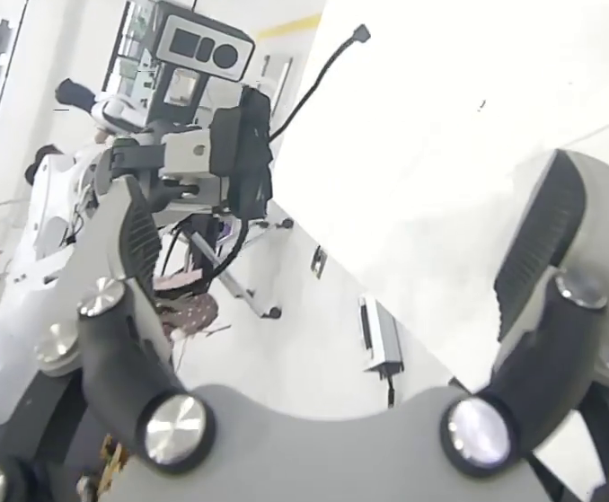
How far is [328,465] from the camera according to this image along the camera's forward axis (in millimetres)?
65

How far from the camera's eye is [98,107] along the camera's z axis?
2651 millimetres

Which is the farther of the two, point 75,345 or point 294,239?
point 294,239

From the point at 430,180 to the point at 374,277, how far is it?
11.8 centimetres

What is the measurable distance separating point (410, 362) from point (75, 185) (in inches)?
48.53

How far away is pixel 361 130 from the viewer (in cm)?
48.9

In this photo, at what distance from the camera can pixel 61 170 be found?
1.026 ft

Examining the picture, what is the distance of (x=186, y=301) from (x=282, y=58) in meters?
1.93

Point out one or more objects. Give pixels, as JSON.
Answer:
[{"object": "zip tie", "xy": [327, 67]}]

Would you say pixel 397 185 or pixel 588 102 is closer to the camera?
pixel 588 102

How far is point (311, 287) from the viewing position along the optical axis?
6.574 feet

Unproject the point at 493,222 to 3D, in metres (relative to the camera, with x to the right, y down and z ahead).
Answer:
(0.145, -0.024, 0.300)

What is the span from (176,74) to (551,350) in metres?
0.27

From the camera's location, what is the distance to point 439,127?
361 mm

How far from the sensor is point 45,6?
528.1 centimetres

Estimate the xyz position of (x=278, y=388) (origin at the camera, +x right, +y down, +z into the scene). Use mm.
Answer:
(-114, 619, 2187)

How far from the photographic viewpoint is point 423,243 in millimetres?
370
